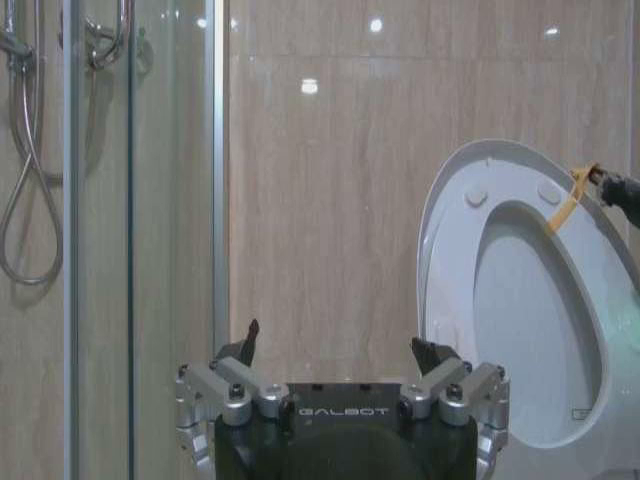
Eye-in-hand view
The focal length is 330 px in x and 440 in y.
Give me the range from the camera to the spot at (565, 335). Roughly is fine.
55 cm.
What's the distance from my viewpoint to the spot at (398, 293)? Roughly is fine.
79 cm.
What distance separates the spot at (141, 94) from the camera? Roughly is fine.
45 cm.
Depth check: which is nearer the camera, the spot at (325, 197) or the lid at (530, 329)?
The lid at (530, 329).
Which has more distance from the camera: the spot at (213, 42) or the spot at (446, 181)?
The spot at (213, 42).
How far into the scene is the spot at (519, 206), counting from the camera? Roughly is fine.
57 cm.
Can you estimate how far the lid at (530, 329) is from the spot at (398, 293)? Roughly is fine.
29 cm.
